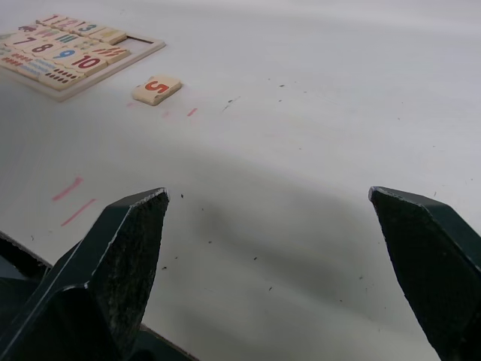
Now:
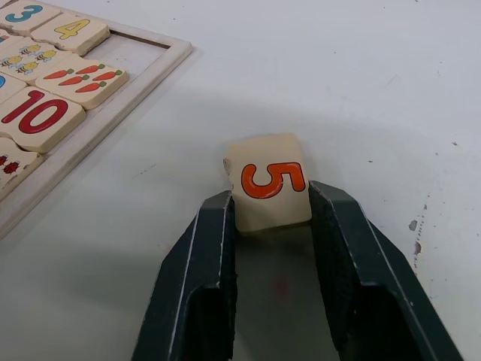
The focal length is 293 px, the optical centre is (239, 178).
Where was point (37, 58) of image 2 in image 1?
[90, 44]
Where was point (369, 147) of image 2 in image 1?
[226, 79]
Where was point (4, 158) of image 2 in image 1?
[71, 74]
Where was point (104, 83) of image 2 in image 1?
[118, 53]
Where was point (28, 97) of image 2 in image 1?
[84, 57]
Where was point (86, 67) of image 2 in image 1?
[112, 48]
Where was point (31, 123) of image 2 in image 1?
[83, 65]
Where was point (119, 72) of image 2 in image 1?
[126, 50]
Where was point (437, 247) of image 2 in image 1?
[233, 106]
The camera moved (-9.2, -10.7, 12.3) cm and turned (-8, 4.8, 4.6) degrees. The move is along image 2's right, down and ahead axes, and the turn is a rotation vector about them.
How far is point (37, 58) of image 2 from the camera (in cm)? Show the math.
Same point in image 1: (90, 44)
Lens distortion: small
With the camera's turn undone = (90, 44) rotated by (8, -4.8, -4.6) degrees = (30, -2)
Parallax in y = -2 - 58 = -60 px
Pixels from centre = -2 - 178 = -180 px
Depth = (focal length * move down - pixels from centre * move ahead) / parallax = (293 * (-10.7) - (-180) * 12.3) / (-60) = (-3135.1 - (-2214)) / (-60) = -921.1 / (-60) = 15.4 cm
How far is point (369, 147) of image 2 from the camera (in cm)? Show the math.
Same point in image 1: (226, 79)
Lens distortion: small
With the camera's turn undone = (226, 79) rotated by (8, -4.8, -4.6) degrees = (190, 32)
Parallax in x = 190 - 369 = -179 px
Pixels from centre = 190 - 239 = -49 px
Depth = (focal length * move right - pixels from centre * move ahead) / parallax = (293 * (-9.2) - (-49) * 12.3) / (-179) = (-2695.6 - (-602.7)) / (-179) = -2092.9 / (-179) = 11.7 cm
